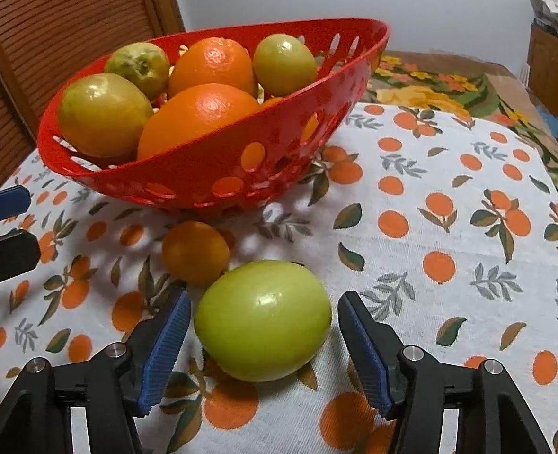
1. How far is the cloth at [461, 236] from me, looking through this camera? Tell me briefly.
Approximately 16.0 centimetres.
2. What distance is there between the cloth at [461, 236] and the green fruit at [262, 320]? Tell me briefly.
roughly 14.0 centimetres
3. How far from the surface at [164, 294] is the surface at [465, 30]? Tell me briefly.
About 220.6 centimetres apart.
